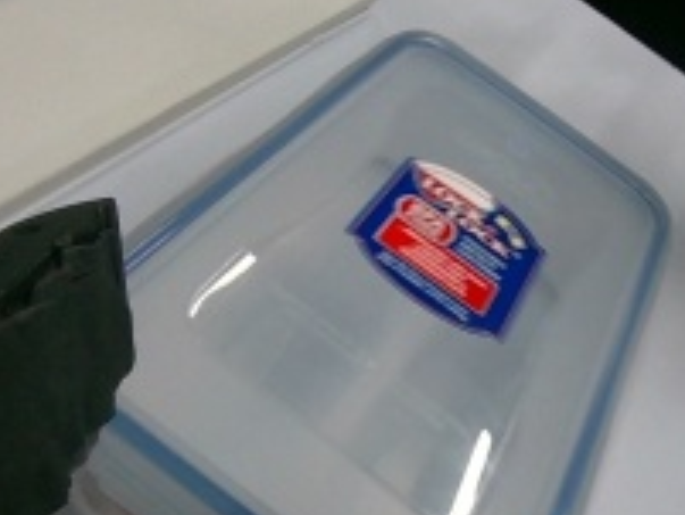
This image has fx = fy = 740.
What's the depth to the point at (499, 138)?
25.7cm
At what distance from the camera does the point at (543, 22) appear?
45.1cm
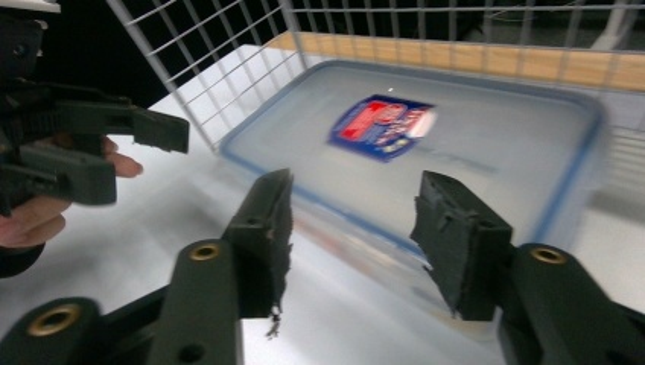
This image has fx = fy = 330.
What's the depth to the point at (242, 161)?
32.0cm
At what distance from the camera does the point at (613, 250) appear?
17.1cm
